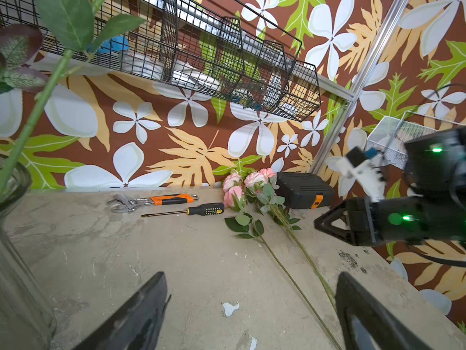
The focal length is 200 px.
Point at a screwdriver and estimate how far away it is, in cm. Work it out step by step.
Position in the image: (209, 208)
Edges: (141, 215), (224, 207)
Span in the image = √((224 - 141)² + (215 - 207)²) = 83 px
Physical span ≈ 18.9 cm
Depth = focal length × physical span / span in the image = 200 × 18.9 / 83 = 45.5 cm
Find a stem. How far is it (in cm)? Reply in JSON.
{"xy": [35, 115], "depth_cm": 14.5}
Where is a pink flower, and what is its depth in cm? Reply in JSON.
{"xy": [233, 180], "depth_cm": 59.1}
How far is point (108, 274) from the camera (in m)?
0.31
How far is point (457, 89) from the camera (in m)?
0.54
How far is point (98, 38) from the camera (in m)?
0.15
